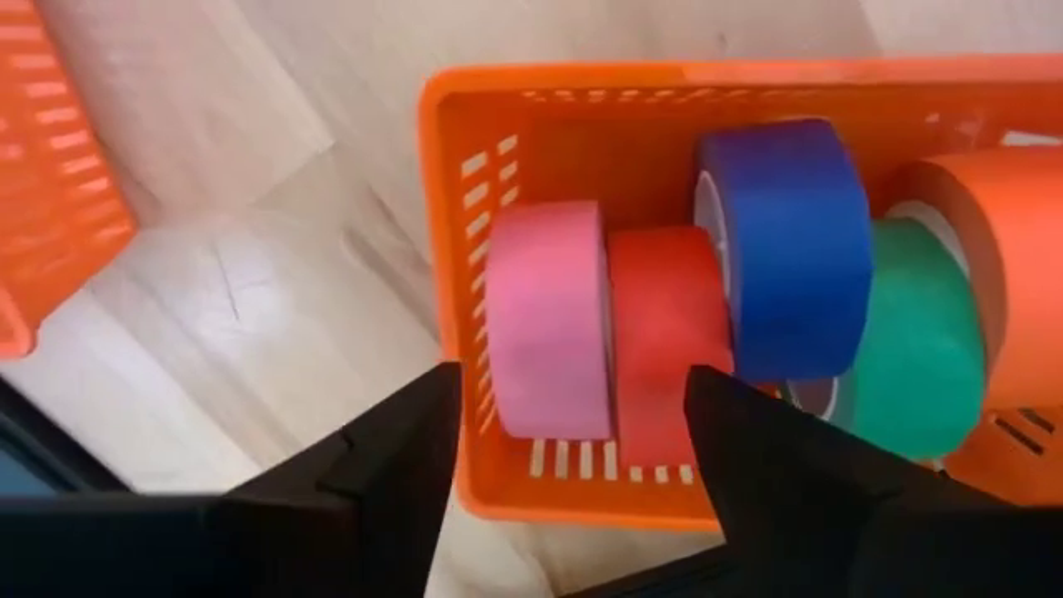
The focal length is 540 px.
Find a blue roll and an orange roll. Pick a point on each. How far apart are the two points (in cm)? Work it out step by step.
Blue roll: pixel (784, 241), depth ≈ 9.9 cm
Orange roll: pixel (989, 198), depth ≈ 10.0 cm
Difference in the image plane ≈ 4.0 cm
Depth difference = 10.0 - 9.9 = 0.1 cm
Straight-line distance = sqrt(difference in the image plane^2 + depth difference^2) = sqrt(4.0^2 + 0.1^2) = 4.0 cm
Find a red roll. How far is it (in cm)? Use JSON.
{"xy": [663, 339], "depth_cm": 11.0}
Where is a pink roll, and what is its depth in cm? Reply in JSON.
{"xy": [543, 316], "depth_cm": 10.5}
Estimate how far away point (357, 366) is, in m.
0.192
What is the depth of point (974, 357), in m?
0.102
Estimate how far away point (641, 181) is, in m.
0.154
